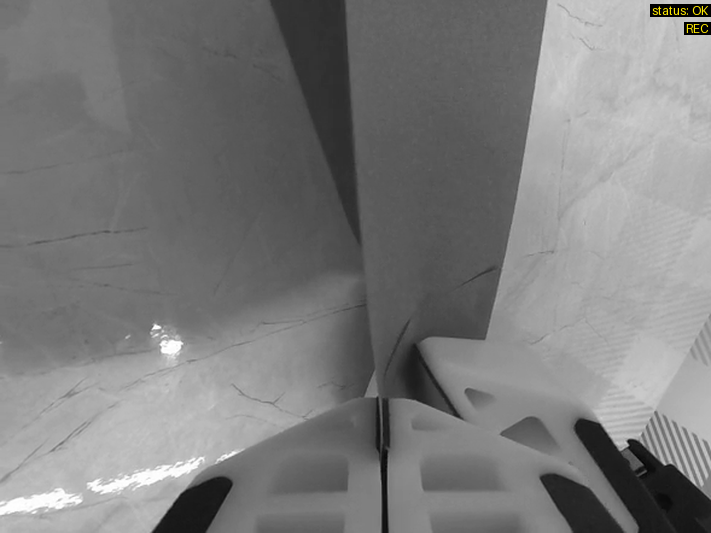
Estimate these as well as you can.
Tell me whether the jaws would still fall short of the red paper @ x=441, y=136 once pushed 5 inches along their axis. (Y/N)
N
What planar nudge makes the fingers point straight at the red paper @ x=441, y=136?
right by 0.6 inches, then up by 1.8 inches
